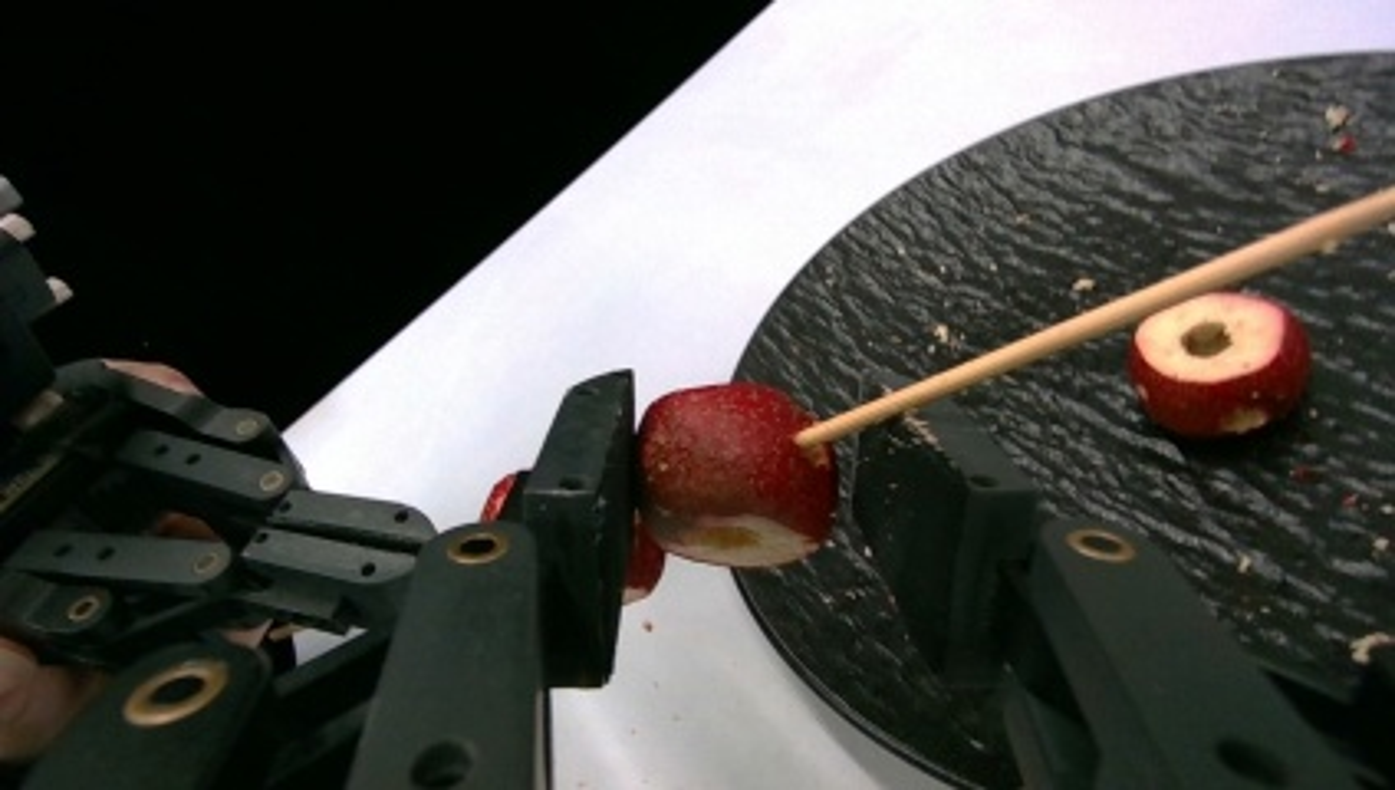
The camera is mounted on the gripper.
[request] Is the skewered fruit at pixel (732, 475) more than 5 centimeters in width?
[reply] no
